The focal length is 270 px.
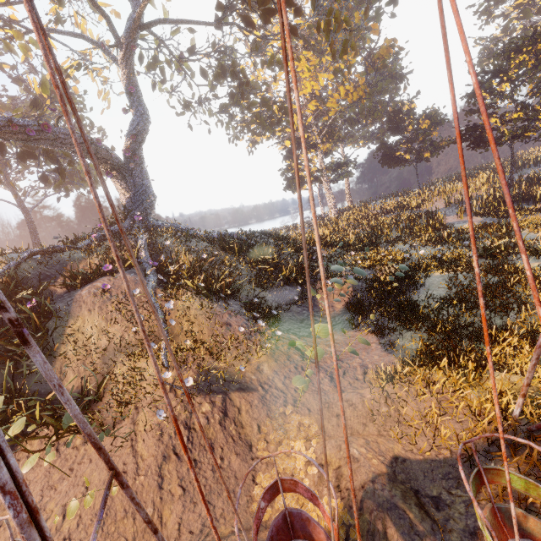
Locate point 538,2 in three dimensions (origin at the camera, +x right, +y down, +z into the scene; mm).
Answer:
(38481, -38481, 38906)

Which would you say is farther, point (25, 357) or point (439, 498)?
point (25, 357)

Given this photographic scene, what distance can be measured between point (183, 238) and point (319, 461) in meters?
11.8

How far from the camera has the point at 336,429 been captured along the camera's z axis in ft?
20.5

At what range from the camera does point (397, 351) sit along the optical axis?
8.62m

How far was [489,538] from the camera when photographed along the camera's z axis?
2.88 m

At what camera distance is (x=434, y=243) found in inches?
647

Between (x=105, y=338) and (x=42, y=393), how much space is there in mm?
1981

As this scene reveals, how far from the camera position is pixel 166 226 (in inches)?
572

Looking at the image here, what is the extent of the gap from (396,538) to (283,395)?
3.64 meters

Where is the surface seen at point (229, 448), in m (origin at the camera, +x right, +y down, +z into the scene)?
(-0.91, 3.94, 5.98)

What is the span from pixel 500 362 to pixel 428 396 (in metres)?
2.63

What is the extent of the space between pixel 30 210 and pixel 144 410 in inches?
1557

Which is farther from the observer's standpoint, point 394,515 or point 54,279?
point 54,279

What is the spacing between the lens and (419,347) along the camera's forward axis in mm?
8117

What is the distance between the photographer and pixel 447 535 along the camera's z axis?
3.68 meters

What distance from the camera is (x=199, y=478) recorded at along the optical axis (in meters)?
5.52

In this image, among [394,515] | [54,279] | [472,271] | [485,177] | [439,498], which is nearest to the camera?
[394,515]

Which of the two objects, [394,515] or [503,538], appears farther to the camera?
[394,515]

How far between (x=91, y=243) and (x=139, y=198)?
3719 millimetres

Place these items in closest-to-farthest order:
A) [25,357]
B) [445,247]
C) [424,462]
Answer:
[424,462] < [25,357] < [445,247]

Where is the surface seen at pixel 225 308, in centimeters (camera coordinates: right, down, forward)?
(-155, 129, 927)

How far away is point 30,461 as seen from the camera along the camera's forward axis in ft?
16.8
